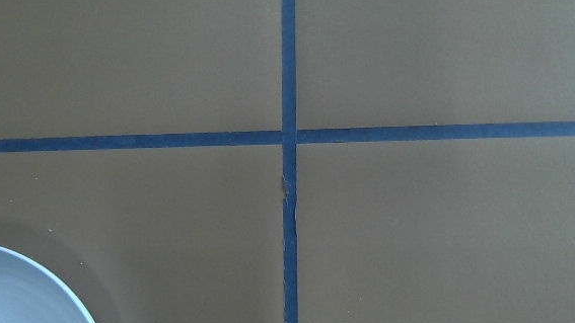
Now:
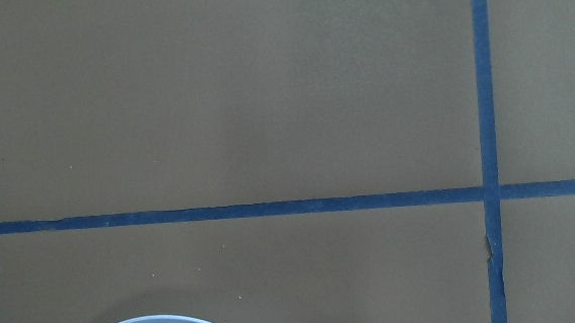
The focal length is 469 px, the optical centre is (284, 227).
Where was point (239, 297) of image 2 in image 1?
[50, 229]
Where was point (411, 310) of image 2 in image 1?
[211, 246]
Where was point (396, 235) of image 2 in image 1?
[201, 173]
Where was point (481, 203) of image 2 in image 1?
[279, 145]
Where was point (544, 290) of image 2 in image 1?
[330, 229]
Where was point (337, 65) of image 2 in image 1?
[154, 5]
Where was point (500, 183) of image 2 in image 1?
[297, 128]
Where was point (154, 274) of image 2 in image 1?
out of view
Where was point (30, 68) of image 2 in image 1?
out of view
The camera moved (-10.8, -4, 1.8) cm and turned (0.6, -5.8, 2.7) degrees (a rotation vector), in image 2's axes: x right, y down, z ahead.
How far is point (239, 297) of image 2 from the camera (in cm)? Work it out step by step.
Match in image 1: (50, 229)
Lens distortion: small
With the camera's turn undone = (50, 229) rotated by (-0.6, 5.8, -2.7) degrees = (107, 243)
Parallax in x = 107 - 239 = -132 px
Pixels from centre = 107 - 284 = -177 px
Depth = (focal length * move right - pixels from centre * move ahead) / parallax = (469 * (-10.8) - (-177) * 1.8) / (-132) = (-5065.2 - (-318.6)) / (-132) = -4746.6 / (-132) = 36.0 cm
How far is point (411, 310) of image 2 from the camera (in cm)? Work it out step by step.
Match in image 1: (211, 246)
Lens distortion: small
With the camera's turn undone = (211, 246) rotated by (-0.6, 5.8, -2.7) degrees = (260, 253)
Parallax in x = 260 - 411 = -151 px
Pixels from centre = 260 - 284 = -24 px
Depth = (focal length * move right - pixels from centre * move ahead) / parallax = (469 * (-10.8) - (-24) * 1.8) / (-151) = (-5065.2 - (-43.2)) / (-151) = -5022 / (-151) = 33.3 cm
